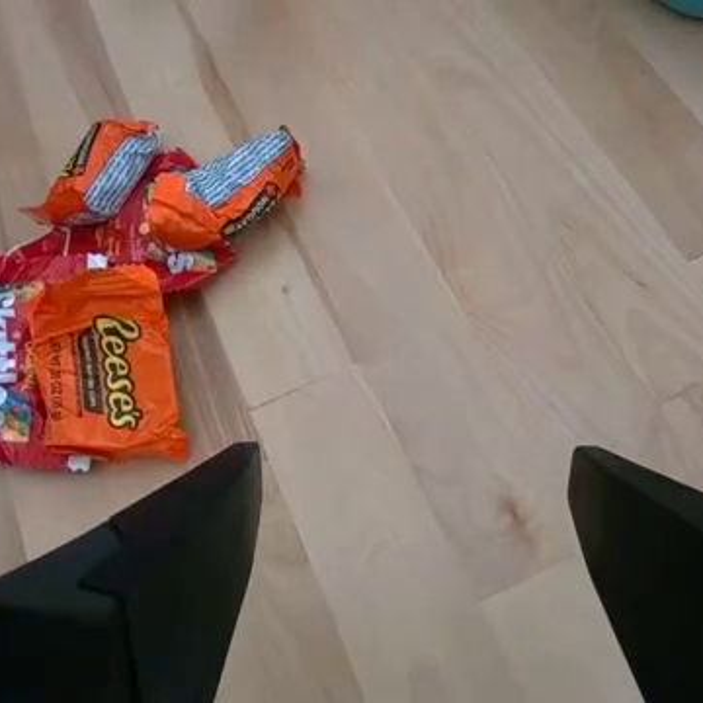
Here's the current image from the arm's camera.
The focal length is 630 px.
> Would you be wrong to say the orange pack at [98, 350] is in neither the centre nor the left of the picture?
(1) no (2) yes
(2) yes
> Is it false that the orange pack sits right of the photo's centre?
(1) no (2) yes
(2) yes
